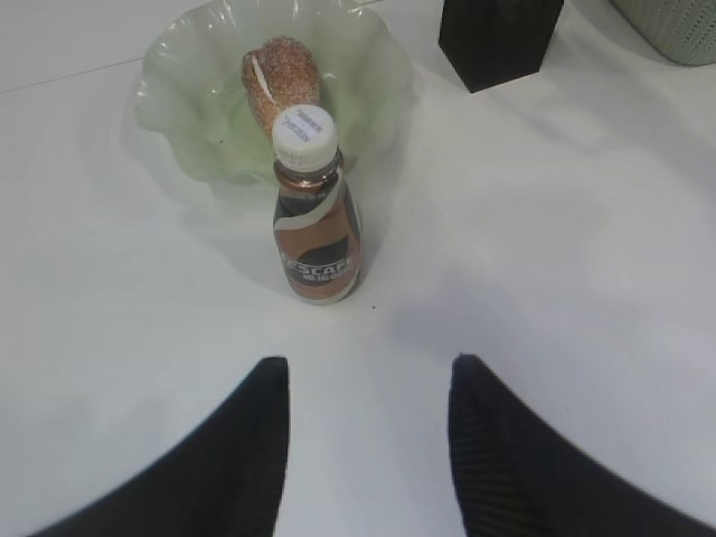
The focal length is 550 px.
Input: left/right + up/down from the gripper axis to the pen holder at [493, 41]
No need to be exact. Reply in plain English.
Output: The in-plane displacement from the gripper axis to the pen holder at [493, 41] amounts to 11 cm to the right and 7 cm up.
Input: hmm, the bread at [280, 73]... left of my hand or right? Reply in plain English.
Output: To line up with the bread at [280, 73], the gripper must shift left.
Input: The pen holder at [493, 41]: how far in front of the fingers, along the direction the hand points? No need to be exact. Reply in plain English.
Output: The forward offset of the pen holder at [493, 41] from the gripper's fingertips along the gripper's axis is 38 cm.
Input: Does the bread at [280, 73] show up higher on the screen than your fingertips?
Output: Yes.
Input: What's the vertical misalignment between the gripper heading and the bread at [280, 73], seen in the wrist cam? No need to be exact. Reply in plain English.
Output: According to the wrist camera, the bread at [280, 73] sits relative to the claw's center line at 5 cm up.
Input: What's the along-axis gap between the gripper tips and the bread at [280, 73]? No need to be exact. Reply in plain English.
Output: In the gripper's forward direction, the gap from the tips to the bread at [280, 73] measures 34 cm.
